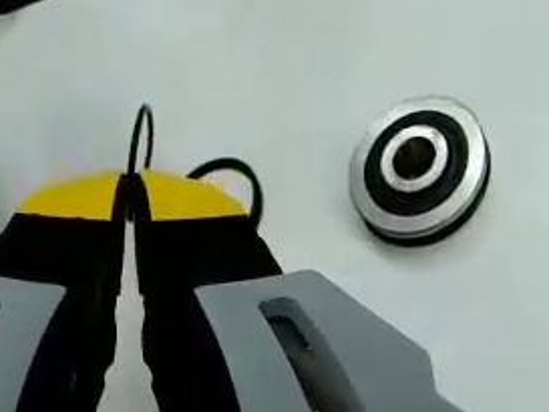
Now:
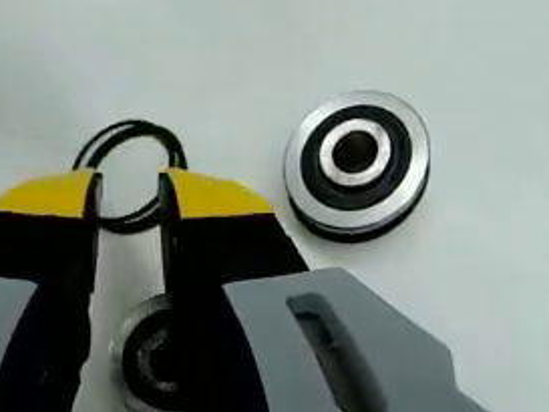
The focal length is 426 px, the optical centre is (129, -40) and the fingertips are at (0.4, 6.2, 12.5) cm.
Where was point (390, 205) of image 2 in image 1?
[451, 205]
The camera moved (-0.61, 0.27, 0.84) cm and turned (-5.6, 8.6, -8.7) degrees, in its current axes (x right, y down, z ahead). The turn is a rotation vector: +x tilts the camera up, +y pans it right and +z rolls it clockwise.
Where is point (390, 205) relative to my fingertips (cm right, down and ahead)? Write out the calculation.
Same point in image 1: (451, 205)
Lens distortion: too large to triangulate
Depth by eye ≈ 7.8 cm
Right of the camera ≈ 6.5 cm
Down from the camera ≈ 6.1 cm
Offset = (right, down, depth) − fingertips = (6.5, 6.1, 7.8) − (0.4, 6.2, 12.5) = (6.1, -0.1, -4.7) cm
Is that point where the fingertips would close? no
